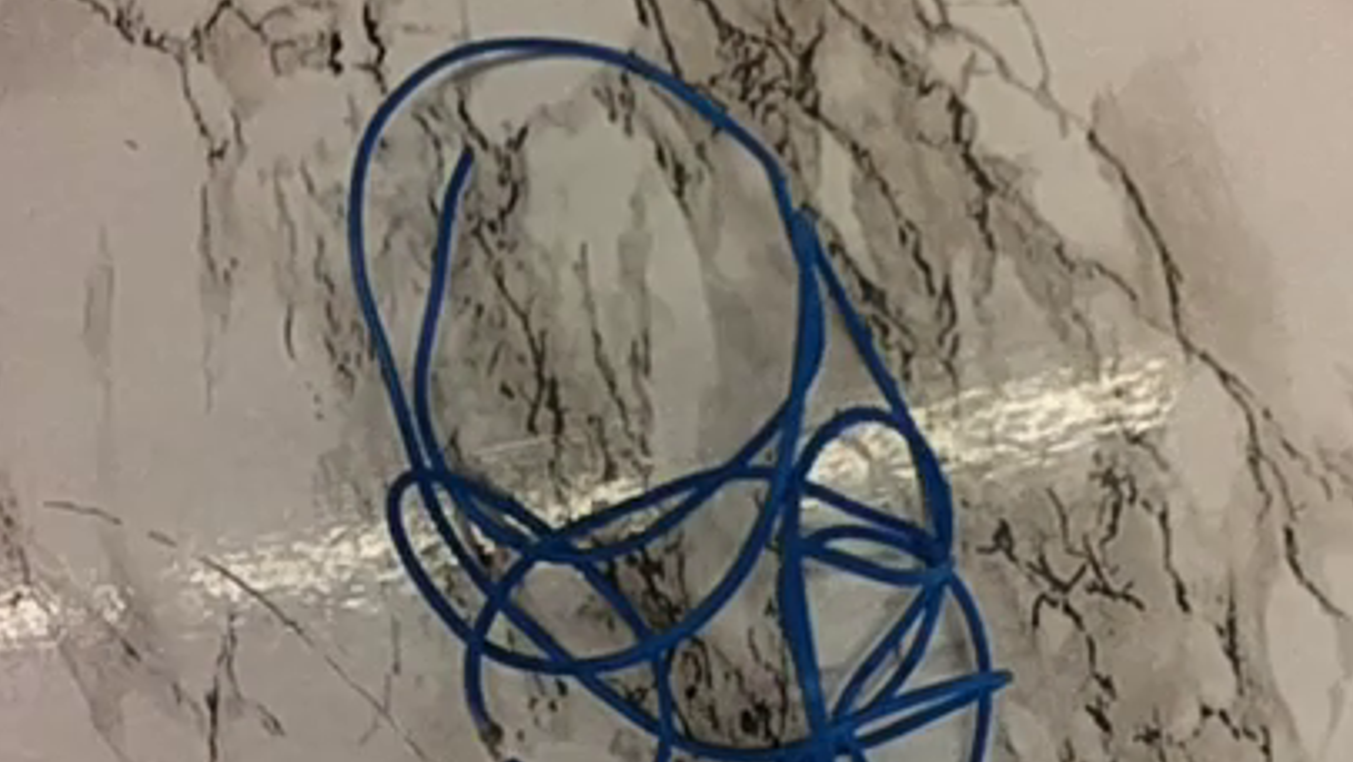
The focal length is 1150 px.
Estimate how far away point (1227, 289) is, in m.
0.165
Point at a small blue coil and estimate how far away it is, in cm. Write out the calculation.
Position in the image: (489, 543)
Edge pixels: (393, 536), (926, 447)
Span in pixels = √((926 - 393)² + (536 - 447)²) = 540 px
Real span ≈ 7.8 cm
Depth = focal length · real span / span in pixels = 1150 · 7.8 / 540 = 16.6 cm
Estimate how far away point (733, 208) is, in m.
0.166
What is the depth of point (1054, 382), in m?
0.164
